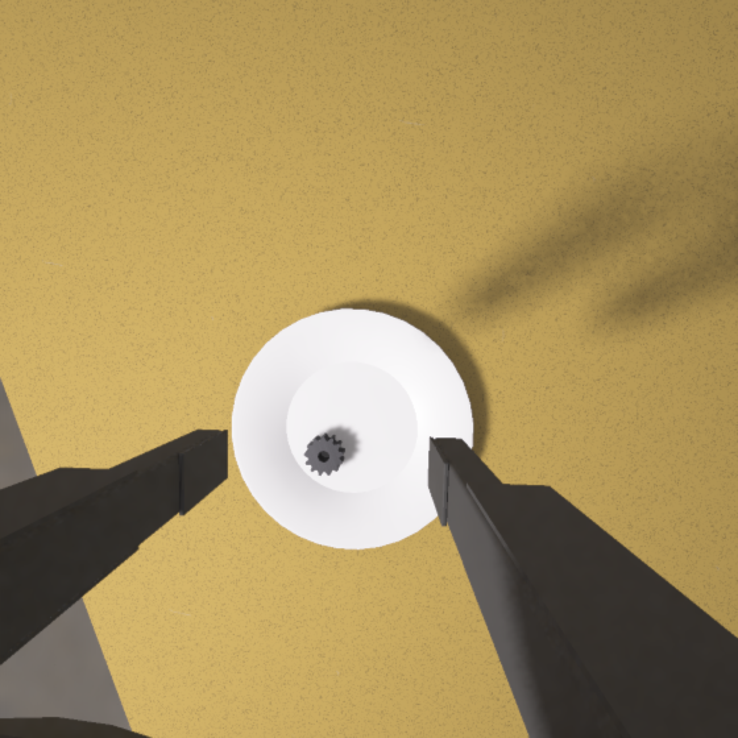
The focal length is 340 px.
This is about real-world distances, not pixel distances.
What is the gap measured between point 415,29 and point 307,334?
0.843ft

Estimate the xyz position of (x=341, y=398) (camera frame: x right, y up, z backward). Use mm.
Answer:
(-23, -25, -282)

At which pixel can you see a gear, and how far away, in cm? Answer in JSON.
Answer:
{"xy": [320, 459], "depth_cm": 27.6}

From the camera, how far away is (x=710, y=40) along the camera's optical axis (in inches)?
10.10

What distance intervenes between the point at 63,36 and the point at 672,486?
0.629 metres

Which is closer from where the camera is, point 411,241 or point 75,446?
point 411,241

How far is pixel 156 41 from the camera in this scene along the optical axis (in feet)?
0.922

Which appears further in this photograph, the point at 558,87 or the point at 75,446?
the point at 75,446

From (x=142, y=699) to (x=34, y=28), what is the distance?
59.7 centimetres

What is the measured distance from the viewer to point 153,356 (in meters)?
0.294

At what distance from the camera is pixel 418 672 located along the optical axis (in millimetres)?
293

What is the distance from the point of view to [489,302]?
0.275 m

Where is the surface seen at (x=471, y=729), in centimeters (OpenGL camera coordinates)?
(8.9, -31.2, -29.3)

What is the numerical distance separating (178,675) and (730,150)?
0.635 m

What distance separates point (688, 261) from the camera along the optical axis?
0.265 metres

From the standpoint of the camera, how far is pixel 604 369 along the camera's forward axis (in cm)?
27.2

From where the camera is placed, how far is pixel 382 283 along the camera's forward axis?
0.279 metres

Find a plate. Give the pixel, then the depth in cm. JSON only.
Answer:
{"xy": [365, 409], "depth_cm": 28.1}
